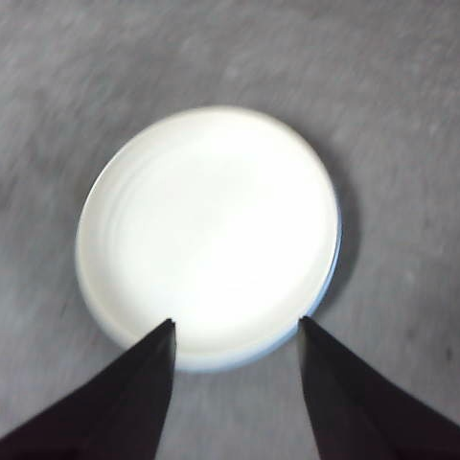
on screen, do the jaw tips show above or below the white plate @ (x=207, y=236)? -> below
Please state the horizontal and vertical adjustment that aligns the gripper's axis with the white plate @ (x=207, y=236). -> left by 2.2cm; down by 5.9cm
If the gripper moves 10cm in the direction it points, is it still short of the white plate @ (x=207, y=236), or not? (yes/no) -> yes
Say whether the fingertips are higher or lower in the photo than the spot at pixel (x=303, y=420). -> higher
